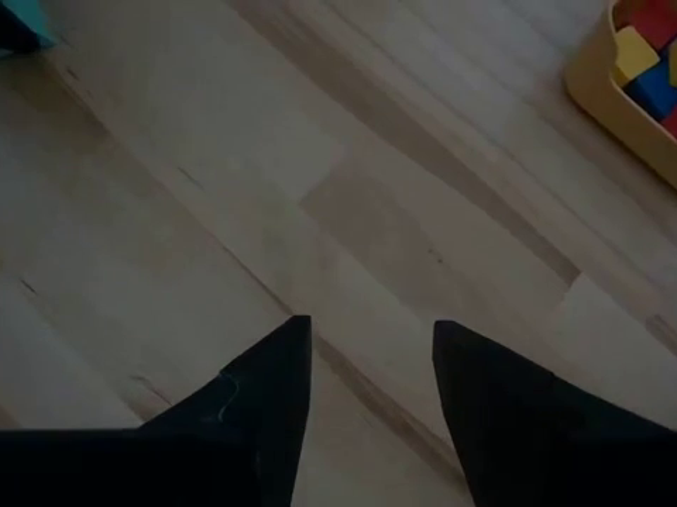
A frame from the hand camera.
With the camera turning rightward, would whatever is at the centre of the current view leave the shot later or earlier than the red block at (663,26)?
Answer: earlier
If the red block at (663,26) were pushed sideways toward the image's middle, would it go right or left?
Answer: left
